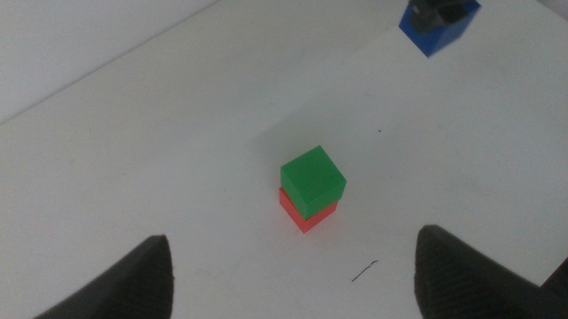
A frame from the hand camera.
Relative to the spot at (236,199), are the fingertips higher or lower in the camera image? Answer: Lower
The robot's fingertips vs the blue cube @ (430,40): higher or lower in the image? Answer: Lower
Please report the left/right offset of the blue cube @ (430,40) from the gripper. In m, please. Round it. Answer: 0.13 to the right
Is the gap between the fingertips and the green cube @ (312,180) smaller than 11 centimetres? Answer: Nope
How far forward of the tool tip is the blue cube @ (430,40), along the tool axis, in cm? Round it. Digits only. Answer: 28
